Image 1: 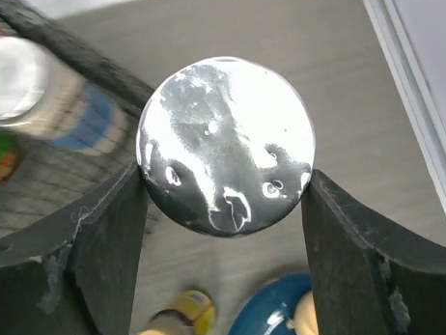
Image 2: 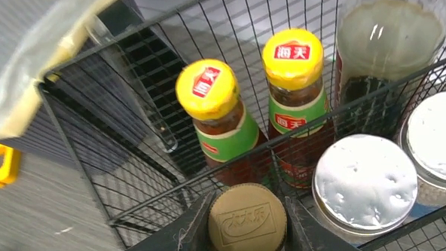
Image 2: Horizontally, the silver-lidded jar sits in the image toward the right.
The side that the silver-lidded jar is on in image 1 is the left.
